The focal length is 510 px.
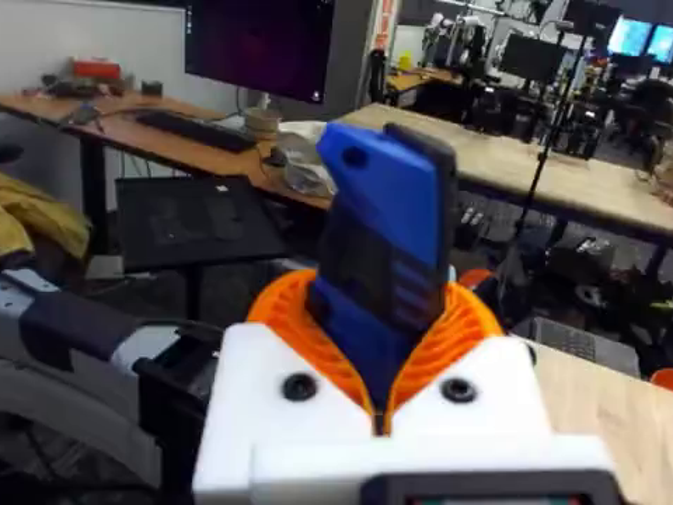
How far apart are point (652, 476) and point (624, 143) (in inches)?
180.43

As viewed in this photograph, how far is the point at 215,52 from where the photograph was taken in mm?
1955

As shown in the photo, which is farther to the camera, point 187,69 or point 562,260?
point 562,260

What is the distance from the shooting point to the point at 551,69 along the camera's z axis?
380.4cm

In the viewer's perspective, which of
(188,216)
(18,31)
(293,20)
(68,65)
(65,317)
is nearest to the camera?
(65,317)

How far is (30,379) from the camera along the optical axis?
0.43m

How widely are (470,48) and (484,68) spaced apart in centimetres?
40.6

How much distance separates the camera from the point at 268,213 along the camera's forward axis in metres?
1.08

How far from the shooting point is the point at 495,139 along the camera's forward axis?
257.9cm

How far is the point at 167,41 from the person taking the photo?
2.56m

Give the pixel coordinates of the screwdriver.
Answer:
(386, 246)

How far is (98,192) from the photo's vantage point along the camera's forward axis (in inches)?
91.02

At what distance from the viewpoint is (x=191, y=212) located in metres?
1.04

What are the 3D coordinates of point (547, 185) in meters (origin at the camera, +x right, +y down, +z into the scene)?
(0.823, -0.260, 1.952)

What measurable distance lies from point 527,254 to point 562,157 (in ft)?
1.79

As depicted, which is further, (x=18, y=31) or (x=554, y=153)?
(x=554, y=153)

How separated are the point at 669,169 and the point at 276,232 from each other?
1780 mm

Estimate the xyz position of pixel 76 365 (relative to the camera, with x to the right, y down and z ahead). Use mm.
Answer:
(-198, 86, 404)
